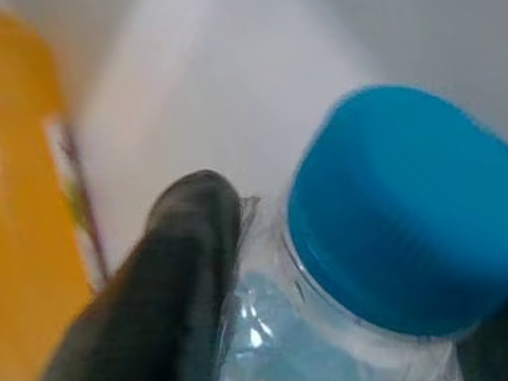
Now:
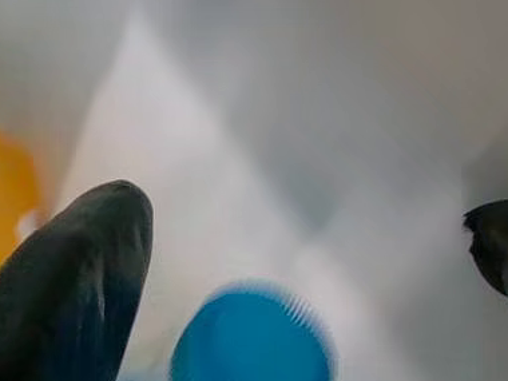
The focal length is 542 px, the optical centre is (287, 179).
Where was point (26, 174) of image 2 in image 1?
[51, 72]
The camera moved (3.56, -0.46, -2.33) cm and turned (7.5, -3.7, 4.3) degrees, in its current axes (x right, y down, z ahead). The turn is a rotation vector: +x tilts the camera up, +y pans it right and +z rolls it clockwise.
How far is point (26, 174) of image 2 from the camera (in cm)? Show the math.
In image 1: (51, 72)
Lens distortion: small
Corrected for the turn = (51, 72) rotated by (-7.5, 3.7, -4.3) degrees = (90, 162)
Parallax in x = 90 - 26 = 64 px
Pixels from centre = 90 - 287 = -197 px
Depth = (focal length * move right - pixels from centre * move ahead) / parallax = (542 * 3.56 - (-197) * (-2.33)) / 64 = (1929.52 - 459.01) / 64 = 1470.51 / 64 = 23.0 cm
